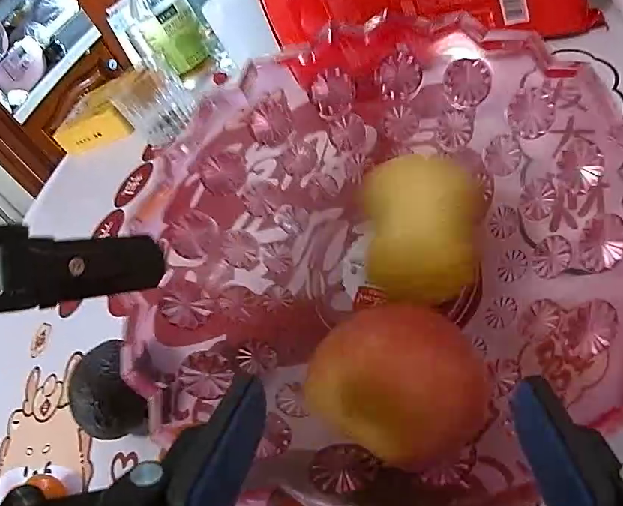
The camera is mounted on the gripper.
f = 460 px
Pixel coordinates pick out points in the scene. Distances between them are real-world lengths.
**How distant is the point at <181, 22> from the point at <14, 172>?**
1027 mm

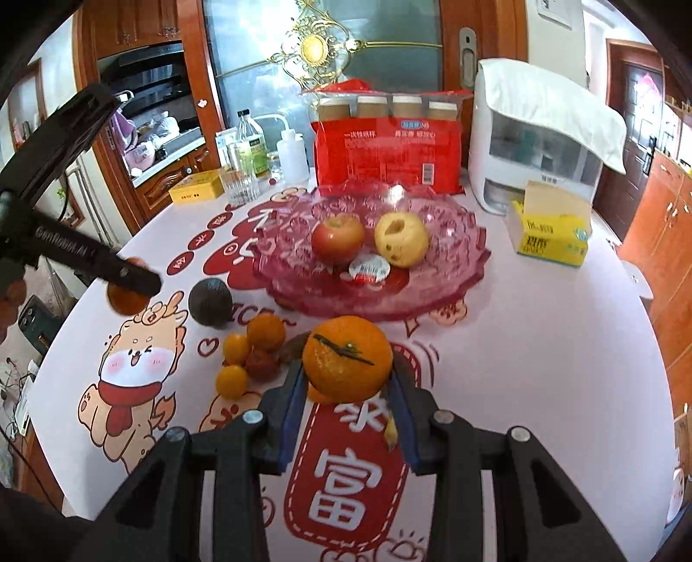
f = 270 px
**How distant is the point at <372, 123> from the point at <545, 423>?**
497 mm

